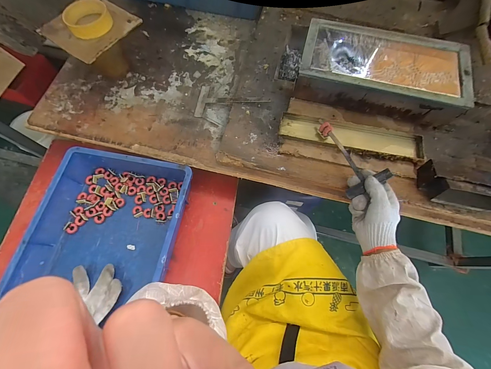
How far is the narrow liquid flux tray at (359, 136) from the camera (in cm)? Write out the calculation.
Edges: (280, 122), (422, 149)
True size parallel to the image plane ≈ 31.9 cm
Size in the image = √((422 − 280)² + (149 − 122)²) = 145 px
Focal length ≈ 220 px
Depth = focal length × true size / size in the image = 220 × 31.9 / 145 = 48.4 cm
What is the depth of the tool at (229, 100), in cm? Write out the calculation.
Edges: (193, 116), (270, 99)
True size parallel to the image plane ≈ 18.5 cm
Size in the image = √((270 − 193)² + (116 − 99)²) = 79 px
Depth = focal length × true size / size in the image = 220 × 18.5 / 79 = 51.5 cm
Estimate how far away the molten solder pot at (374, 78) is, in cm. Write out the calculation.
Edges: (301, 58), (473, 89)
True size parallel to the image plane ≈ 38.6 cm
Size in the image = √((473 − 301)² + (89 − 58)²) = 175 px
Depth = focal length × true size / size in the image = 220 × 38.6 / 175 = 48.5 cm
